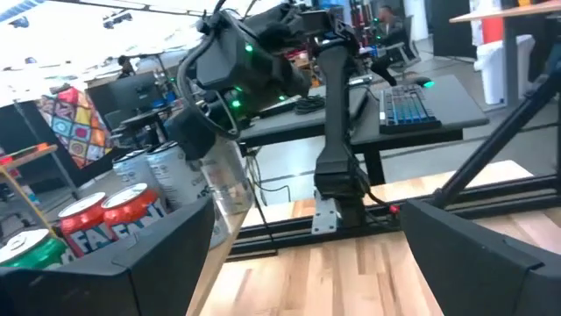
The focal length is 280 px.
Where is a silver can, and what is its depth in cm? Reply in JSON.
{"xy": [178, 174], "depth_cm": 35.7}
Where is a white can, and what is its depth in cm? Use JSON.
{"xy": [131, 167], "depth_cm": 36.3}
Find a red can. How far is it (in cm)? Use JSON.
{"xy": [133, 207], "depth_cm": 32.2}
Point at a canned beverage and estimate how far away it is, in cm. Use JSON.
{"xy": [88, 235], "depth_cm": 34.1}
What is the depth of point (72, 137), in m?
4.854
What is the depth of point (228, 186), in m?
0.446
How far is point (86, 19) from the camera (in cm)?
442.6
